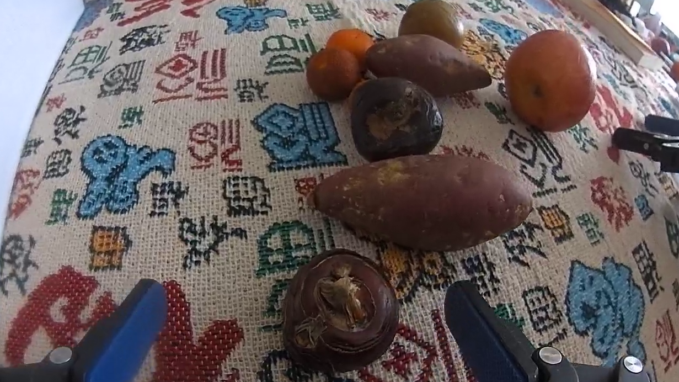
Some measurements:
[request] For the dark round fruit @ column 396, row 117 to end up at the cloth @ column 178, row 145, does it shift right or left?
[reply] left
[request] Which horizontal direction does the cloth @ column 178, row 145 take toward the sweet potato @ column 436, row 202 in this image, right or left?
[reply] right
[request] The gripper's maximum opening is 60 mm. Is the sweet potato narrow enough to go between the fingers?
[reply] yes
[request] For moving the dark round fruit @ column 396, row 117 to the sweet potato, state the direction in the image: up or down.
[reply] down
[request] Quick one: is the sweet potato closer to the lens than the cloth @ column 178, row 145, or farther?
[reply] closer
